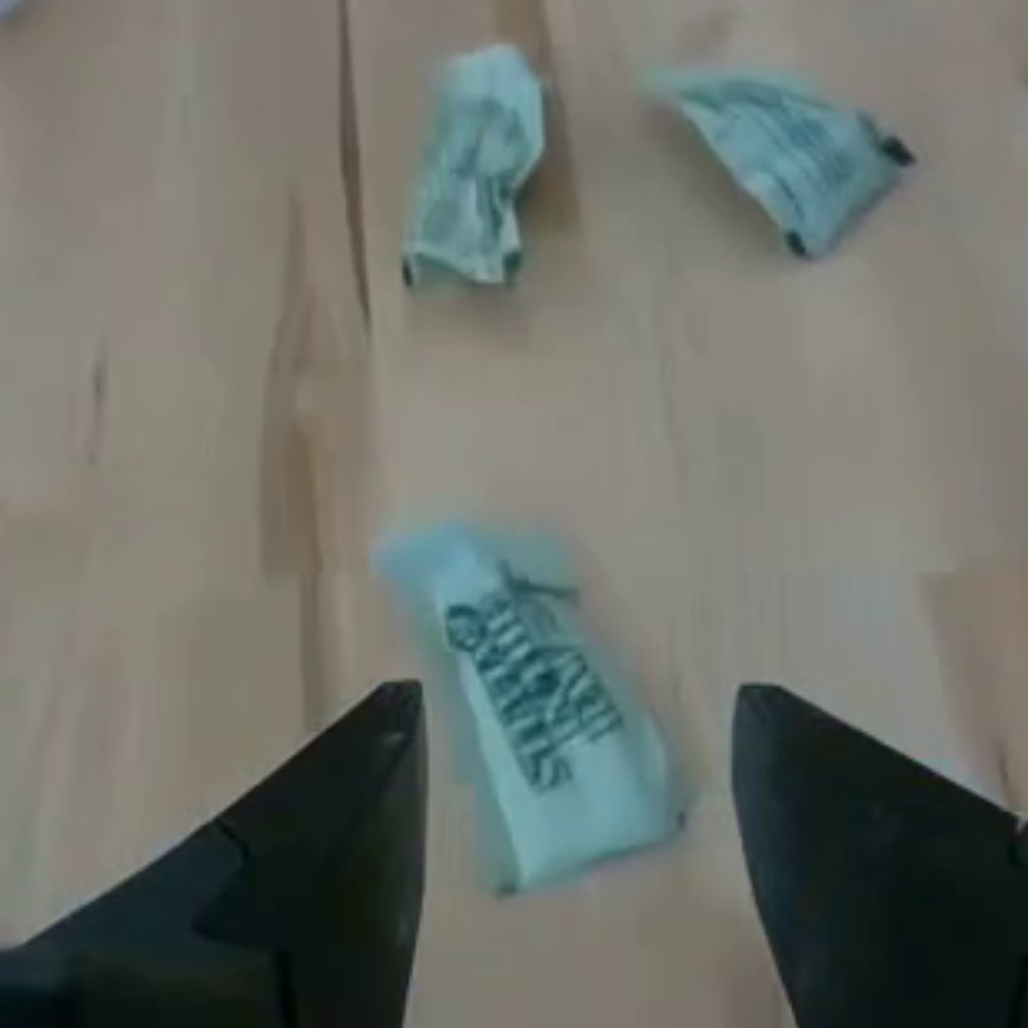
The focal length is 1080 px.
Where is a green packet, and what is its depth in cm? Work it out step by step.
Location: (560, 746)
Endpoints: (471, 526), (596, 859)
Apparent span = √((596 - 471)² + (859 - 526)²) = 356 px
Physical span ≈ 5.8 cm
Depth = focal length × physical span / apparent span = 1080 × 5.8 / 356 = 17.6 cm
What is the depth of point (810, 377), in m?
0.19
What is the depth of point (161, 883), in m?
0.07
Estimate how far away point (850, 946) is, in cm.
8.0
